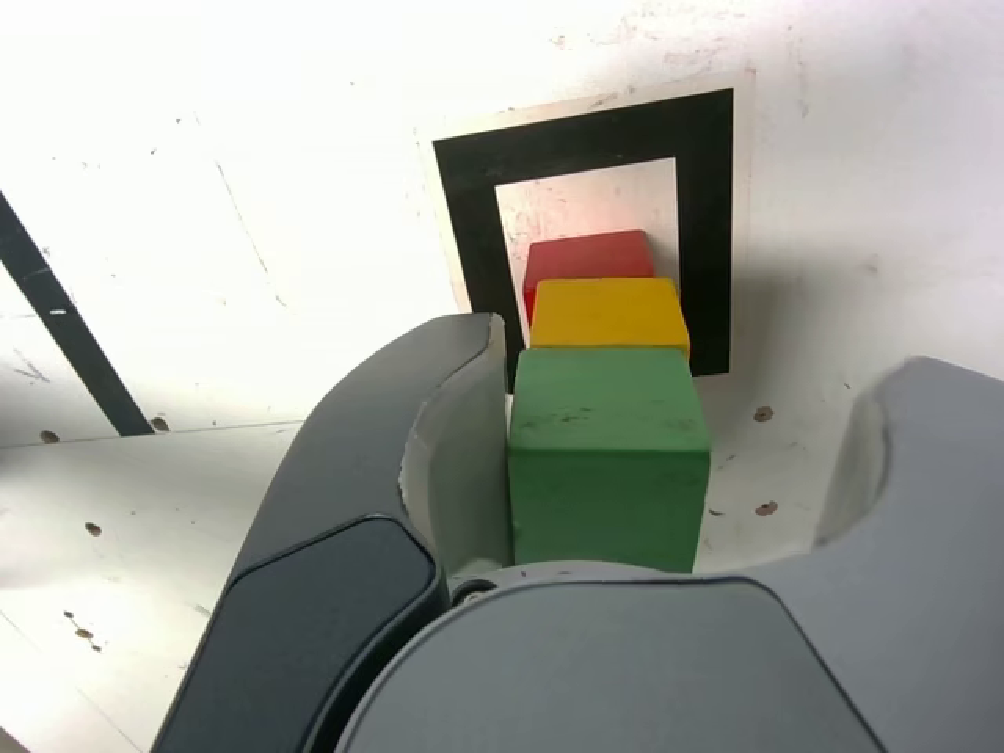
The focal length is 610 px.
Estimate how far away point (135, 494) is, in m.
0.323
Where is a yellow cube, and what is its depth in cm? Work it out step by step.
Location: (609, 309)
Endpoints: (533, 308), (682, 318)
Apparent span = √((682 − 533)² + (318 − 308)²) = 149 px
Real span ≈ 4.0 cm
Depth = focal length × real span / apparent span = 610 × 4.0 / 149 = 16.4 cm
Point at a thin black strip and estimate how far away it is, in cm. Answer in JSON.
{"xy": [55, 312], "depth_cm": 26.3}
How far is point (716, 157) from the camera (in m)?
0.201
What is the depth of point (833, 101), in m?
0.189
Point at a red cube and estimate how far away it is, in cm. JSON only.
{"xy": [584, 253], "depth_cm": 20.9}
